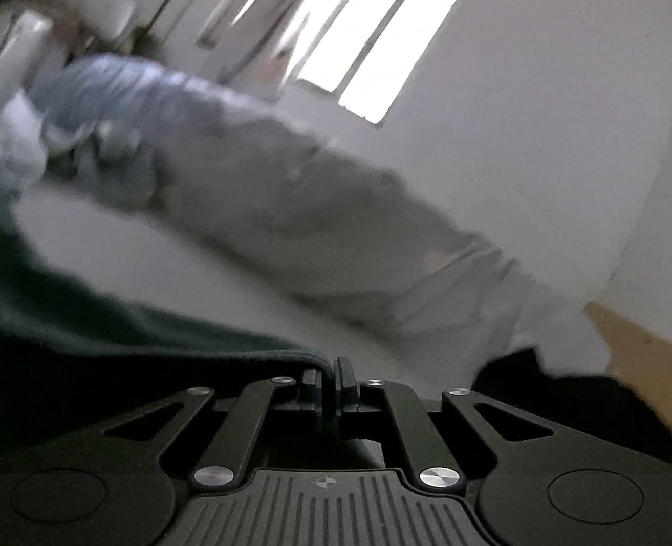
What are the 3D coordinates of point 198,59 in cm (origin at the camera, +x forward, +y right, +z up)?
(137.5, -57.8, 90.5)

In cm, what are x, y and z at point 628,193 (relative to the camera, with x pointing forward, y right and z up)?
(121.6, 119.6, 32.7)

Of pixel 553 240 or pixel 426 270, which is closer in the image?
pixel 426 270

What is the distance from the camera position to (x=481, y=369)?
0.732 m

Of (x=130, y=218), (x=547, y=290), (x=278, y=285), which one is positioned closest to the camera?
(x=130, y=218)

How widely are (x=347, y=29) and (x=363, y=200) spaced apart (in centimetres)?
104.3

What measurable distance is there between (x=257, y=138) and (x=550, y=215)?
109.6cm

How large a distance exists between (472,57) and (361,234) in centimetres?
101.6

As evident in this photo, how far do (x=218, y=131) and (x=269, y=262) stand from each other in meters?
0.305

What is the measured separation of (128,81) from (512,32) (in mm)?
1392

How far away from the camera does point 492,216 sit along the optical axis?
130.1 cm

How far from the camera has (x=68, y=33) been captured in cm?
87.4

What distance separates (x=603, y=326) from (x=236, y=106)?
4.324 ft

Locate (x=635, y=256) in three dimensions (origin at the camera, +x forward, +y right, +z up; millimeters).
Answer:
(1155, 1156, 68)

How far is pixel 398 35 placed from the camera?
134.6 cm

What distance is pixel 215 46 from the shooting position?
4.137 feet

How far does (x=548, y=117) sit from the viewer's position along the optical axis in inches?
48.60

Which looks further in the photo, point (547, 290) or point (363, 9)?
point (363, 9)

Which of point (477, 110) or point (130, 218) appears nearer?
point (130, 218)

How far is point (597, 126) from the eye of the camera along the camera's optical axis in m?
1.207

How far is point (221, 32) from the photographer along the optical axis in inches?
54.02

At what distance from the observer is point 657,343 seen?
0.808 metres

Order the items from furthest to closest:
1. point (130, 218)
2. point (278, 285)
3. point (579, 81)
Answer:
point (579, 81) → point (278, 285) → point (130, 218)
